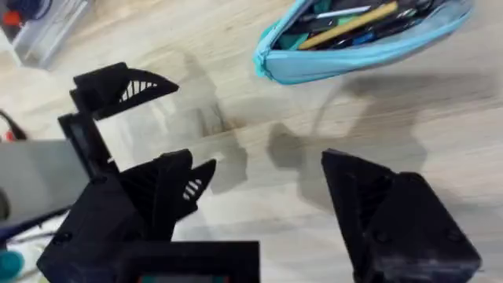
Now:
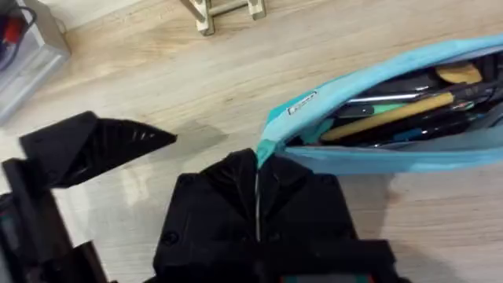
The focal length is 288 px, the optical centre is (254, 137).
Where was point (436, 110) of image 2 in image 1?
[386, 18]
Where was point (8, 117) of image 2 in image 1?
[50, 60]
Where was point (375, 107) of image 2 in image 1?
[339, 19]
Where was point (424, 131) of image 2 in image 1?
[376, 36]
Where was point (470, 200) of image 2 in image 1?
[414, 90]
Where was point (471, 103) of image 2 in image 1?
[413, 10]
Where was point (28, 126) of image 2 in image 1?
[68, 67]
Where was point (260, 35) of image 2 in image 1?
out of view
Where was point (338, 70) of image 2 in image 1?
out of view
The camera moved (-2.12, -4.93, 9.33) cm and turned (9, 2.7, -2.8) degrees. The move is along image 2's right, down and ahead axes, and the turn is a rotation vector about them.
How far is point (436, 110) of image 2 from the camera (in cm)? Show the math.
Same point in image 1: (386, 18)
Lens distortion: small
With the camera's turn undone = (386, 18) rotated by (-9, -2.7, 2.8) degrees = (368, 76)
Shift in x = 368 - 436 = -68 px
Pixels from centre = 368 - 254 = 114 px
Depth = (focal length × move right - pixels from centre × move ahead) / shift = (288 × (-2.12) - 114 × 9.33) / (-68) = (-610.56 - 1063.62) / (-68) = -1674.18 / (-68) = 24.6 cm
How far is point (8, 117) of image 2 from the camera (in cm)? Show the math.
Same point in image 1: (50, 60)
Lens distortion: small
With the camera's turn undone = (50, 60) rotated by (-9, -2.7, 2.8) degrees = (39, 95)
Shift in x = 39 - 8 = 31 px
Pixels from centre = 39 - 254 = -215 px
Depth = (focal length × move right - pixels from centre × move ahead) / shift = (288 × (-2.12) - (-215) × 9.33) / 31 = (-610.56 - (-2005.95)) / 31 = 1395.39 / 31 = 45.0 cm
